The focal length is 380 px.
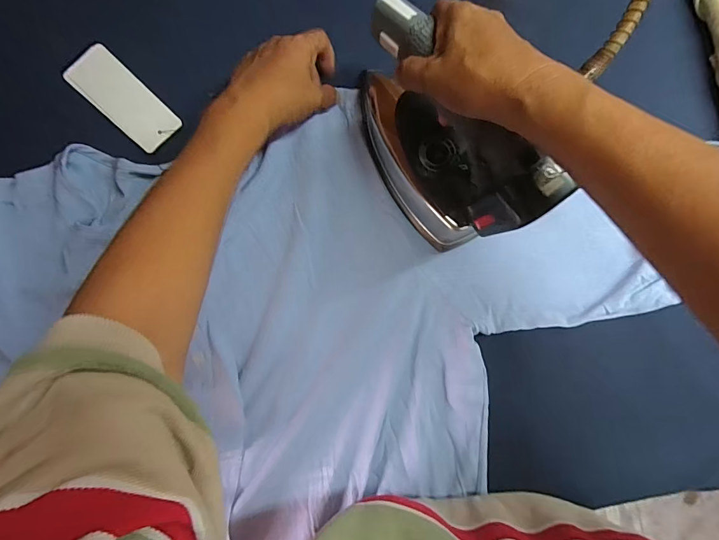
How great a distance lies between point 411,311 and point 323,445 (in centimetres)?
14.9

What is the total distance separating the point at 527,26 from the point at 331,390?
43.5cm

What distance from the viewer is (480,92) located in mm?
221

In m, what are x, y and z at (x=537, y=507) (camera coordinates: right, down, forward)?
(0.141, 0.188, 0.303)

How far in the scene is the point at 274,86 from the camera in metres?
0.309

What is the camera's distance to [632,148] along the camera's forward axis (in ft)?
0.589

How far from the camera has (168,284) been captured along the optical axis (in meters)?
0.219

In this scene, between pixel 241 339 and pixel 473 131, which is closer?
pixel 473 131

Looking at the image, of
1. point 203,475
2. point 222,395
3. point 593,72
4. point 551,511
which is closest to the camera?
point 203,475

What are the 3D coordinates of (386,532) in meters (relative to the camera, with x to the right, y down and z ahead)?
(0.018, 0.170, 0.248)

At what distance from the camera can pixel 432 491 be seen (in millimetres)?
358

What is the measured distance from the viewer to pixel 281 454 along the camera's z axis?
0.356m

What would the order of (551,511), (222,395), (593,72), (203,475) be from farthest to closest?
(222,395) > (551,511) > (593,72) > (203,475)

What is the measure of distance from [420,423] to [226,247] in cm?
24.9

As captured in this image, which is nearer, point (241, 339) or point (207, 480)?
point (207, 480)

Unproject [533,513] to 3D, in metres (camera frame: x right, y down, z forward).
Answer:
(0.133, 0.186, 0.294)

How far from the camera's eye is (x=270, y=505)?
352 millimetres

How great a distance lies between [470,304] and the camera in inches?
14.64

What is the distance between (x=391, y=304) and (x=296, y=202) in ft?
0.447

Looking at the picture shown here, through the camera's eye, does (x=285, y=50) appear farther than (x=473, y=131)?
Yes

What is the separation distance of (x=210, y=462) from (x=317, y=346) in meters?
0.167

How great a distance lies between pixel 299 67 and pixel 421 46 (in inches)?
4.44

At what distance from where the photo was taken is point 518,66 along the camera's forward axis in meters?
0.210
